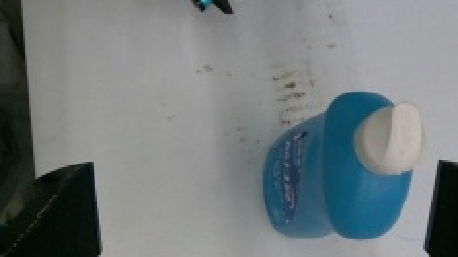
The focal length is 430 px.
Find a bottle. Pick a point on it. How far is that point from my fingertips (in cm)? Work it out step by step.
Where the fingertips would meet: at (251, 183), depth ≈ 11.2 cm
Bottle: at (340, 162), depth ≈ 22.4 cm
Forward = object depth − fingertip depth = 22.4 − 11.2 = 11.2 cm
Right of the fingertips ≈ 5.6 cm
Down from the fingertips ≈ -0.5 cm
Straight-line distance = √(forward² + right² + down²) = √(11.2² + 5.6² + (-0.5)²) = 12.5 cm
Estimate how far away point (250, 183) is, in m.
0.39
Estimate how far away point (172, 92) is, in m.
0.39
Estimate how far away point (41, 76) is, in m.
0.38
